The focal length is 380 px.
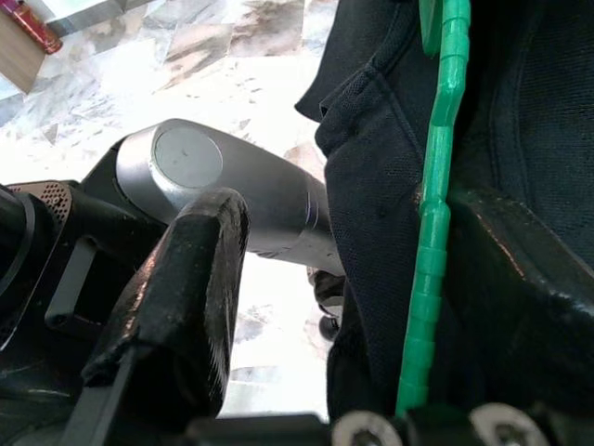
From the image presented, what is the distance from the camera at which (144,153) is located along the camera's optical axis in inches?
9.26

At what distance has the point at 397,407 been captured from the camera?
7.0cm

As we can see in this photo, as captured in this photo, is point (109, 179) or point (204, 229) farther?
point (109, 179)

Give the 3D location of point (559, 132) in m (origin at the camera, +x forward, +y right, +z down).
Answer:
(0.092, 0.064, -0.021)

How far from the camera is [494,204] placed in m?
0.072

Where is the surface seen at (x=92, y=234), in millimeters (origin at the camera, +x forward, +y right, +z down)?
(165, -91, 8)

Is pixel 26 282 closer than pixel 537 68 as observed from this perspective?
No

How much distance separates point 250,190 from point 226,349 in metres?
0.209

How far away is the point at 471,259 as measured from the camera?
7.2cm

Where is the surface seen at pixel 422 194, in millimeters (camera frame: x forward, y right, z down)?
(78, 26, -5)

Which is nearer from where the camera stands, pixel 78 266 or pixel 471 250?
pixel 471 250

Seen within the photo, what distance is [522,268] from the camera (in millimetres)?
61

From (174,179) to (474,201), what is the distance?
0.200 m

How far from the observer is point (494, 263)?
0.219 feet

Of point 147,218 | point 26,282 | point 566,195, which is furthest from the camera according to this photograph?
point 147,218

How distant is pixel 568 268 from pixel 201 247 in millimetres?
60

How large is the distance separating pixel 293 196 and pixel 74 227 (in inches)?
6.70

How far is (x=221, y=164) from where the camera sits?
0.866 ft

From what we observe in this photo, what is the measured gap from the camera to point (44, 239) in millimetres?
148

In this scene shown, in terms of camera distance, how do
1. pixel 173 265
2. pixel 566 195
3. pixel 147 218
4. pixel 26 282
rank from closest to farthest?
1. pixel 173 265
2. pixel 566 195
3. pixel 26 282
4. pixel 147 218

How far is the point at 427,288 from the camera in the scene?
7.4 centimetres

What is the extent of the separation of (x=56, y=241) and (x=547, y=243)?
164 mm

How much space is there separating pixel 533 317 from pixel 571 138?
0.181 feet
